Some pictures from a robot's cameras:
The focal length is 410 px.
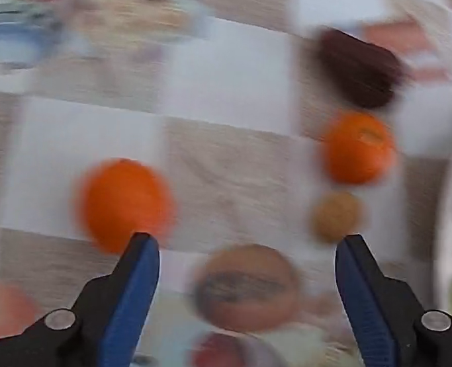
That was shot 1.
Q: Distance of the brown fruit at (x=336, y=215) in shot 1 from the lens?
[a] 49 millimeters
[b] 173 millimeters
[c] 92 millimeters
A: b
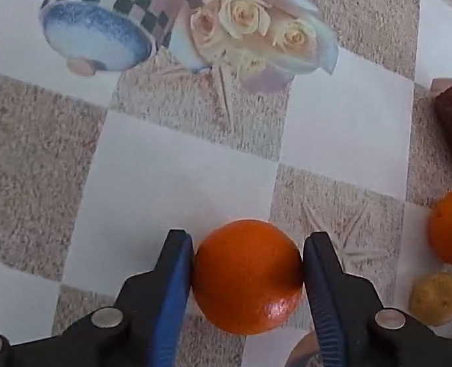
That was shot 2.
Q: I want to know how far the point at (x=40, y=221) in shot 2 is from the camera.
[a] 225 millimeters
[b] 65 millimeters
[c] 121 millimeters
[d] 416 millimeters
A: c
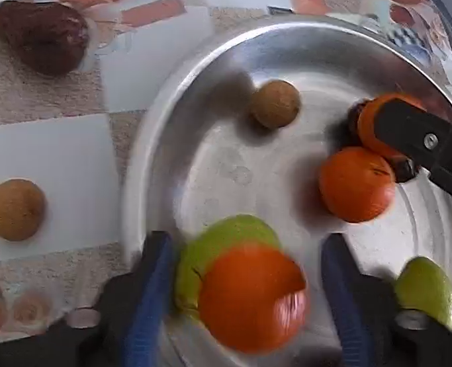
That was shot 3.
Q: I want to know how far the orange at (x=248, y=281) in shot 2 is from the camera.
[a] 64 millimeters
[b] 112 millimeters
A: b
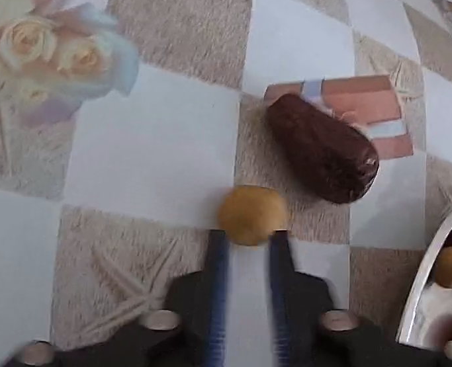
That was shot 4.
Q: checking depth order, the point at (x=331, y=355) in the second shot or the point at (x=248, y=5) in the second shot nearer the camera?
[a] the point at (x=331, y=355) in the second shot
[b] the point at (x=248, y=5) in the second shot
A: a
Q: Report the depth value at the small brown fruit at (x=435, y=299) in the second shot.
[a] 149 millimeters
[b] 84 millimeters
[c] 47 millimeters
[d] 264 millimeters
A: a
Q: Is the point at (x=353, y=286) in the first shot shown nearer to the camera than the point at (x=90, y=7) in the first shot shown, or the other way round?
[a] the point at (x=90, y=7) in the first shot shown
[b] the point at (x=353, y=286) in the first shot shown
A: b
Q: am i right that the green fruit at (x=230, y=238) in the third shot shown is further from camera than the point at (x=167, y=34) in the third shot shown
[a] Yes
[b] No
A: b
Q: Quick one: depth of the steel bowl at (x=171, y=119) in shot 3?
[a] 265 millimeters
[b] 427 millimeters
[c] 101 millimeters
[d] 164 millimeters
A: d
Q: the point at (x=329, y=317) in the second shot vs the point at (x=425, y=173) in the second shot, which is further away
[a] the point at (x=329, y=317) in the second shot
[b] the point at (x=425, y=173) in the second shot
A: b
